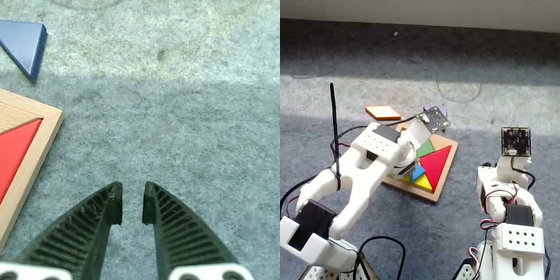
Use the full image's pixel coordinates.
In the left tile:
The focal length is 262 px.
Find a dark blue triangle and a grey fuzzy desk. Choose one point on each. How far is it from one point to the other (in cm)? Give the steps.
Dark blue triangle: at (18, 38), depth ≈ 19.4 cm
Grey fuzzy desk: at (225, 117), depth ≈ 19.1 cm
Gap across the image ≈ 16.2 cm
Depth gap = 19.4 - 19.1 = 0.3 cm
Distance = sqrt(gap across the image^2 + depth gap^2) = sqrt(16.2^2 + 0.3^2) = 16.2 cm
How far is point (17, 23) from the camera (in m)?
0.199
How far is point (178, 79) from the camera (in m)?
0.199
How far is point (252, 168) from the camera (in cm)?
17.9
